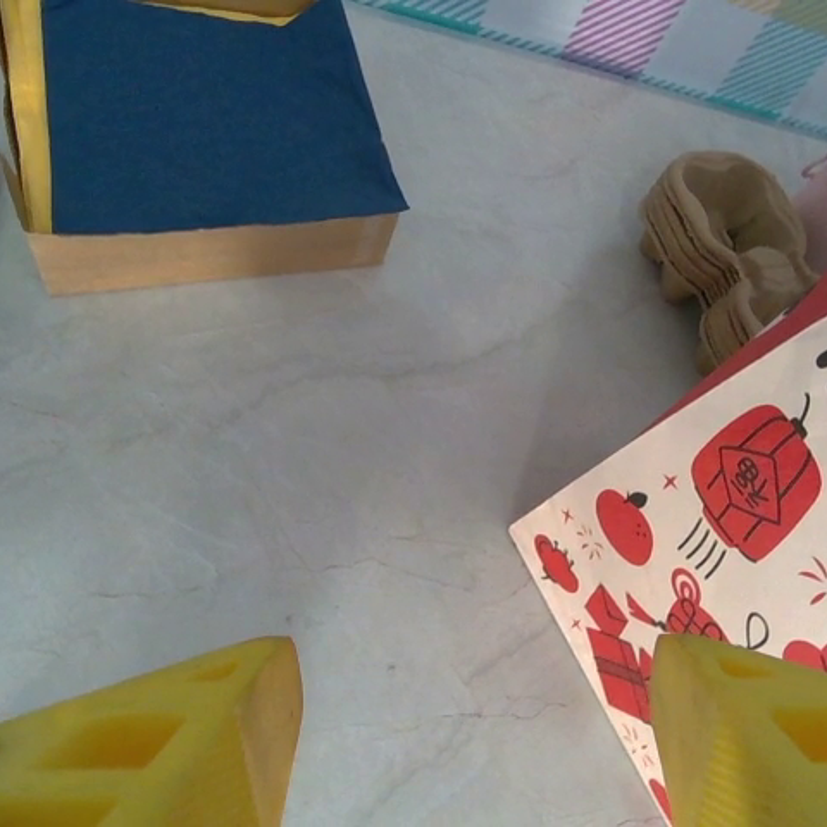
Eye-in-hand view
Q: Pushed sideways the short way to the frame's border, which border does the bag at (810, 517) hit, left or right?
A: right
Q: Would a gripper nudging the bag at (810, 517) straight to the image's vertical midline push it left or right?
A: left
